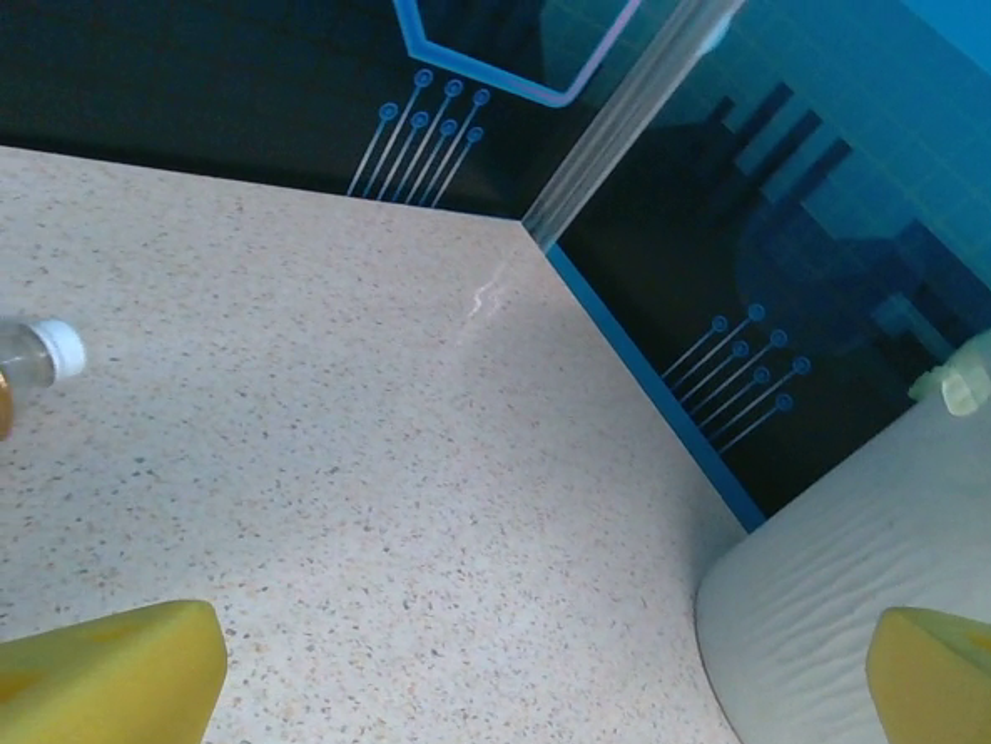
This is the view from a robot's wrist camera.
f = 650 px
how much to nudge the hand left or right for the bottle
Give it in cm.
23.5 cm to the left
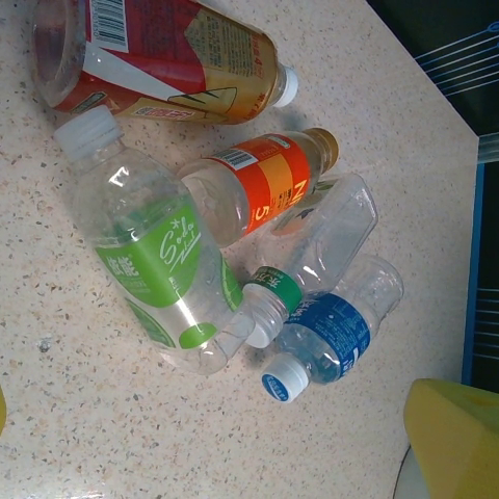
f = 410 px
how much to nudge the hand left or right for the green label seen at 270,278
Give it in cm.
4.8 cm to the right
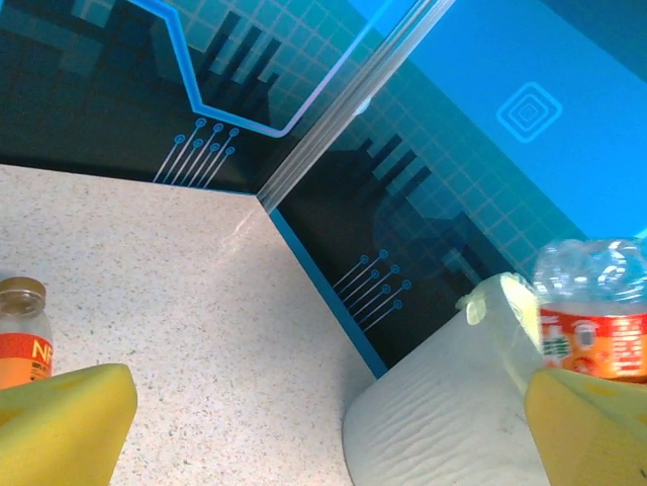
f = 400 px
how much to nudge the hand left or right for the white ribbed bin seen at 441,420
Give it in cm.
12.7 cm to the right
